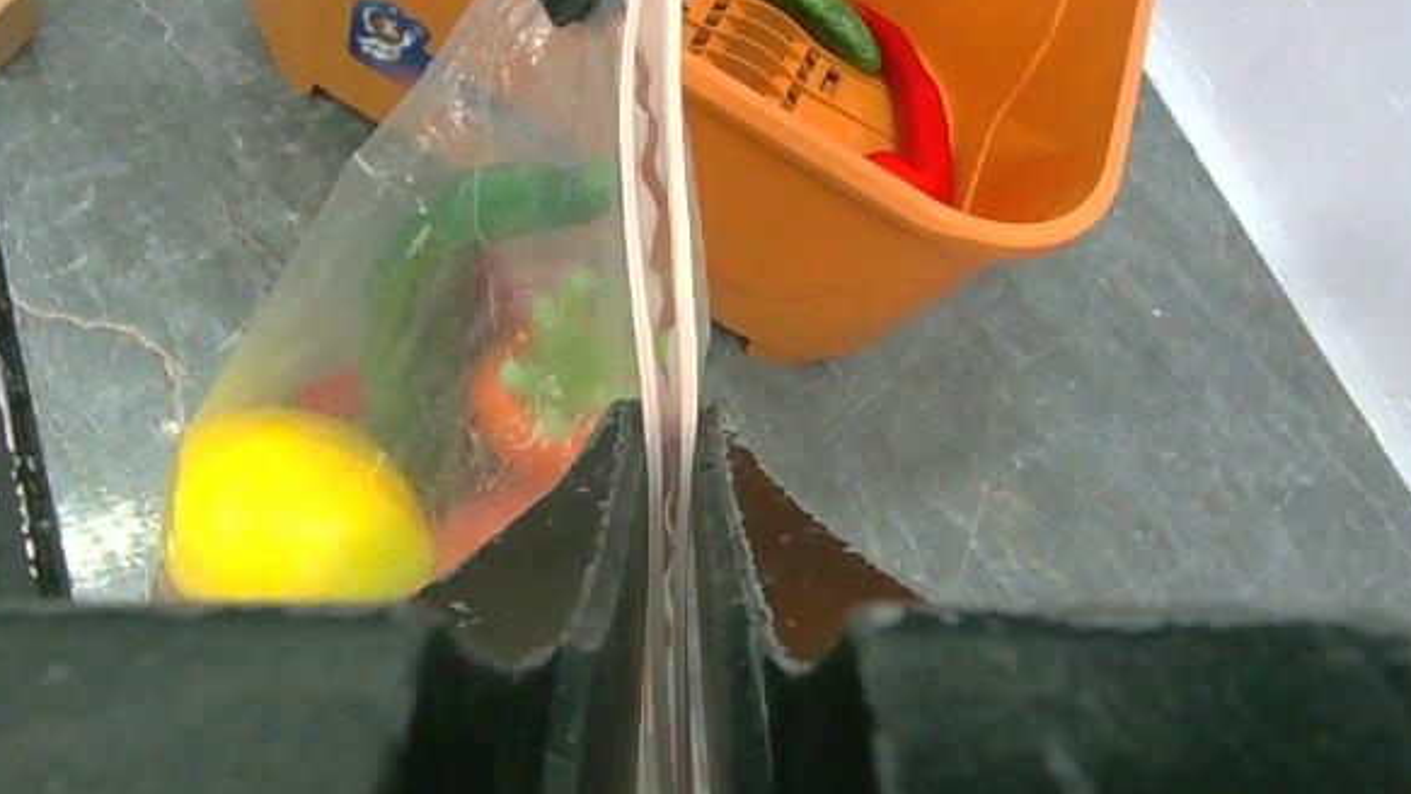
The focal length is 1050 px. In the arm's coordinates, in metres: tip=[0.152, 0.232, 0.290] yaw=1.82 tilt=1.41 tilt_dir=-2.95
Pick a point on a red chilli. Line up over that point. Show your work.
Red chilli: at (913, 105)
Going straight down, the gripper lands at: (671, 418)
Offset right in the image: about 0.223 m
Offset up in the image: about 0.309 m
Image right, in the arm's axes = (cos(yaw), sin(yaw)) = (cos(1.82), sin(1.82)) = (-0.247, 0.969)
Image up, in the arm's axes = (-sin(yaw), cos(yaw)) = (-0.969, -0.247)
Move = offset right * image right + offset up * image up = 0.223 * (-0.247, 0.969) + 0.309 * (-0.969, -0.247) = (-0.355, 0.140) m
Target = tip + move = (0.152, 0.232) + (-0.355, 0.140) = (-0.203, 0.372) m
Distance to move = sqrt((-0.355)^2 + 0.140^2) = 0.382 m
Lined up before moving (within 0.02 m)? 0.382 >= 0.02, so no
